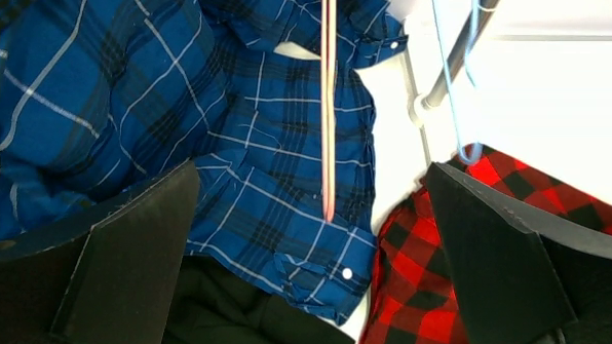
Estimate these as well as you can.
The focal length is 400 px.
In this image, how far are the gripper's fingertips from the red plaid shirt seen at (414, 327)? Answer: ~442 millimeters.
